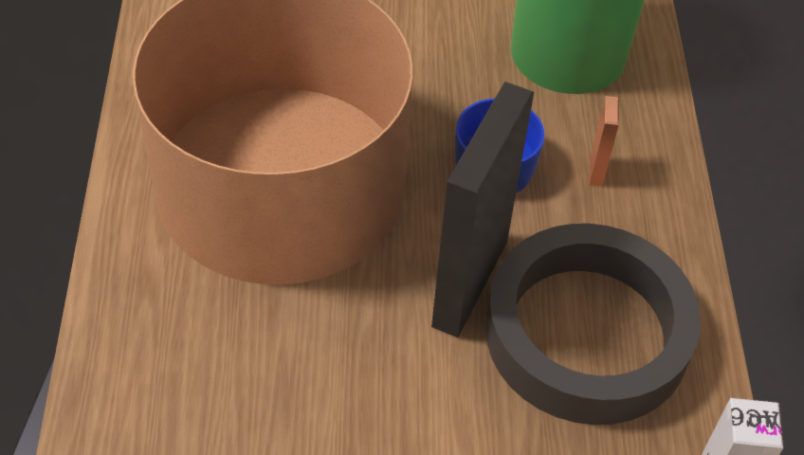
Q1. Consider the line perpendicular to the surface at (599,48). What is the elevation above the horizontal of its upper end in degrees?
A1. About 1 degree

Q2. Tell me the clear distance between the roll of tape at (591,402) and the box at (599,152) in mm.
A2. About 45 millimeters

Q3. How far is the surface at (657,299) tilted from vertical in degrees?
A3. About 0 degrees

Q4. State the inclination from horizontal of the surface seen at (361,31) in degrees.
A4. About 90 degrees

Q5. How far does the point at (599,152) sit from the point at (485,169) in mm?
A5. About 142 millimeters

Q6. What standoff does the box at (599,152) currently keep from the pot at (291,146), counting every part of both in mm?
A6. About 100 millimeters

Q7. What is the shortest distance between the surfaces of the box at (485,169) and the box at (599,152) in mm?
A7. About 62 millimeters

